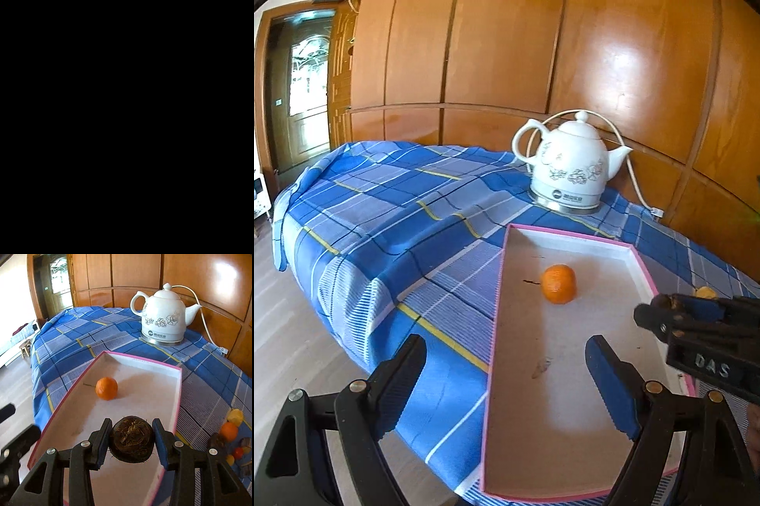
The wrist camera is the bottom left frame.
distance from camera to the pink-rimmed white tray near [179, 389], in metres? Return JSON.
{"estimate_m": 0.194}
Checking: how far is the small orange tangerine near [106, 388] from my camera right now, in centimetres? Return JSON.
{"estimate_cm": 19.6}
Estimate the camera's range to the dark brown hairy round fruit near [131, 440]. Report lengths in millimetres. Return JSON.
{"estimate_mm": 94}
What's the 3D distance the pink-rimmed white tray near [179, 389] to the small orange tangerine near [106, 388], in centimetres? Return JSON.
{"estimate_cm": 12.5}
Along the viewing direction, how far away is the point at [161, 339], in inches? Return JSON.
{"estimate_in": 13.4}
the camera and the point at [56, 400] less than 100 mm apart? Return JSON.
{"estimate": false}
